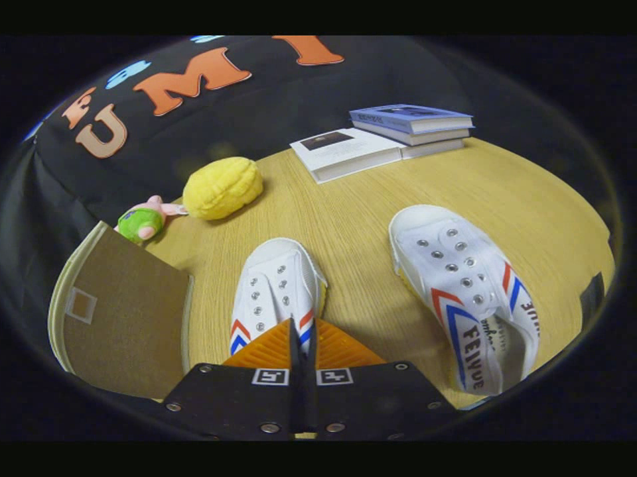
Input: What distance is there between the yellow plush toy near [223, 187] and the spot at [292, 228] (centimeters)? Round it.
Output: In the real scene, the yellow plush toy near [223, 187] and the spot at [292, 228] are separated by 14 cm, point to point.
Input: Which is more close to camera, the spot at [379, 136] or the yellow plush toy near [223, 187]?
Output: Between the spot at [379, 136] and the yellow plush toy near [223, 187], the lens is nearest to the yellow plush toy near [223, 187].
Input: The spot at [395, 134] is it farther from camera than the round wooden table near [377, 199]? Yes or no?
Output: yes
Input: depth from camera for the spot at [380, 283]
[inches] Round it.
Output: Looking through the camera, the spot at [380, 283] is about 8 in away.
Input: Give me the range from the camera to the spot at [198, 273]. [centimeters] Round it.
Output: The spot at [198, 273] lies at roughly 29 cm from the camera.
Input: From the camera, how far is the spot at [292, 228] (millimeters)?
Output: The spot at [292, 228] sits 296 mm from the camera.
